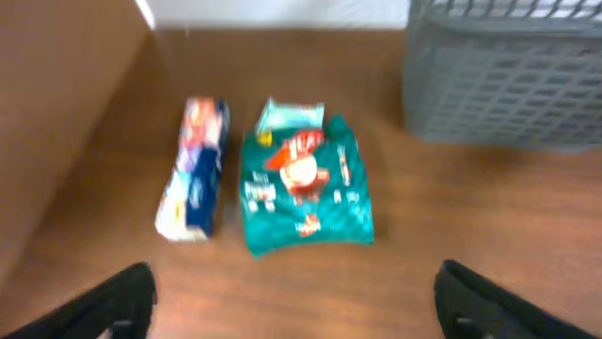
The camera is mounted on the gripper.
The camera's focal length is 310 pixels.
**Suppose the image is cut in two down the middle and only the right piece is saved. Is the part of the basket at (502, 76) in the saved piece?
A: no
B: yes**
B: yes

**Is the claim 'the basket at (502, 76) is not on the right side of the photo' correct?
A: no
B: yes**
A: no

